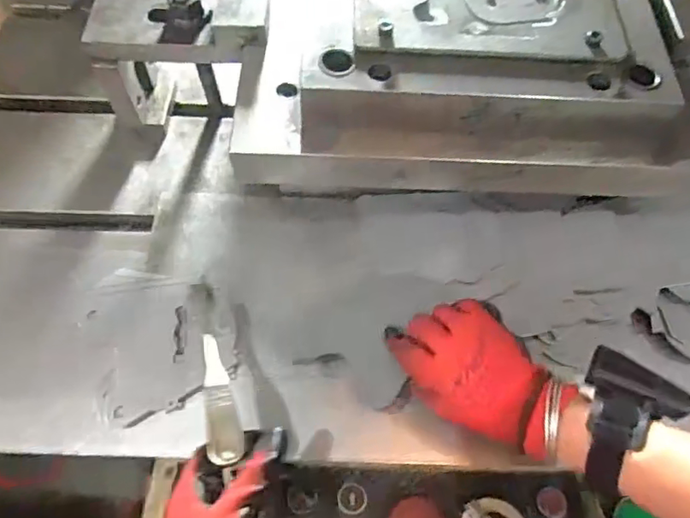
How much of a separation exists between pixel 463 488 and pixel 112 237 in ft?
1.475

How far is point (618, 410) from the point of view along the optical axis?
1.260ft

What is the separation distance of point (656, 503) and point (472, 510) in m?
0.231

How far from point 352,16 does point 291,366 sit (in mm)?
323

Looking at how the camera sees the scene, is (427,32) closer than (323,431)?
Yes

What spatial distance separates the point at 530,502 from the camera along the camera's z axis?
22.22 inches

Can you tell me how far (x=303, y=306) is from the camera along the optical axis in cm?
55.0

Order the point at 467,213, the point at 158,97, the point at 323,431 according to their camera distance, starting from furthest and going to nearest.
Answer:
1. the point at 158,97
2. the point at 467,213
3. the point at 323,431

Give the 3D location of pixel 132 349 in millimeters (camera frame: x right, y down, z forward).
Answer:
(-203, 85, 532)

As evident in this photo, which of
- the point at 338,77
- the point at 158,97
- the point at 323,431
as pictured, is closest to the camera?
the point at 338,77

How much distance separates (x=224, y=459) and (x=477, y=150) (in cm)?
32.6

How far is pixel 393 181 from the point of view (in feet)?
1.666

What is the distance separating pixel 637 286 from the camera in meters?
0.543

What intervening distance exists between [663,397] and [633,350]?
6.53 inches

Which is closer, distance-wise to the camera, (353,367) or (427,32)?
(427,32)

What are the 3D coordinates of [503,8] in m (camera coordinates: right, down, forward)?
(0.144, -0.228, 0.485)

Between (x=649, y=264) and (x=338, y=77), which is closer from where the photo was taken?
(x=338, y=77)

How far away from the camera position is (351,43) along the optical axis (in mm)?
450

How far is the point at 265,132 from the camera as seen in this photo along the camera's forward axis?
47.3 centimetres

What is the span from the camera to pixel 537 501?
0.564 meters

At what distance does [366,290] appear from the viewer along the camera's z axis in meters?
0.553

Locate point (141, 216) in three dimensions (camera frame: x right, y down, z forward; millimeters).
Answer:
(-223, -47, 602)

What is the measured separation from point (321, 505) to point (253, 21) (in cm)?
46.5
